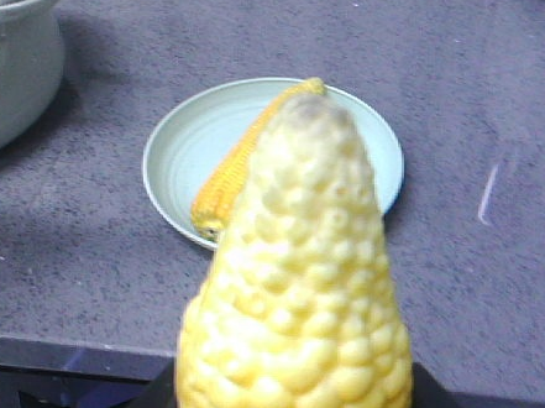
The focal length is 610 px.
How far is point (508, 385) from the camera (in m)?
0.376
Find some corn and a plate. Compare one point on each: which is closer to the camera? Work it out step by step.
Corn: pixel (293, 383), depth ~ 8.6 cm
Plate: pixel (194, 136), depth ~ 50.5 cm
Depths: 8.6 < 50.5
Closer: corn
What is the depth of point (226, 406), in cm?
8.8
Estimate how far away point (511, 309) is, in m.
0.410
